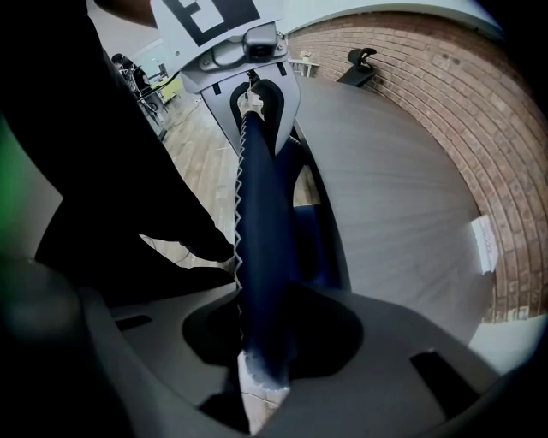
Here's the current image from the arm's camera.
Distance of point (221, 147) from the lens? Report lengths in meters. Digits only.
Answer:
1.272
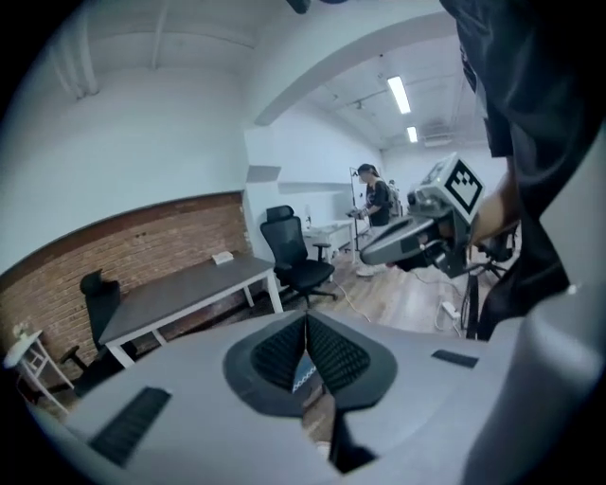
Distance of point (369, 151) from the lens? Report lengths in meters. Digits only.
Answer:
3.850
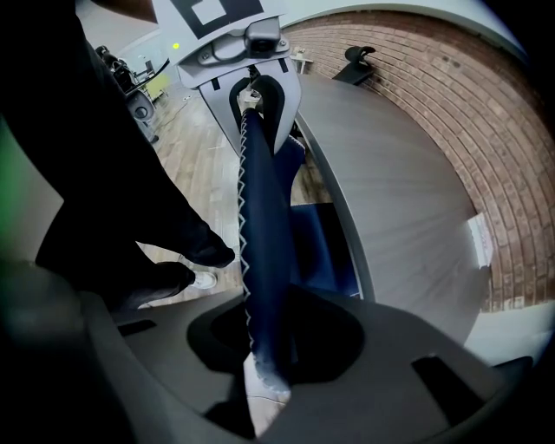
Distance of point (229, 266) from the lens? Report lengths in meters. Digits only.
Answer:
0.801
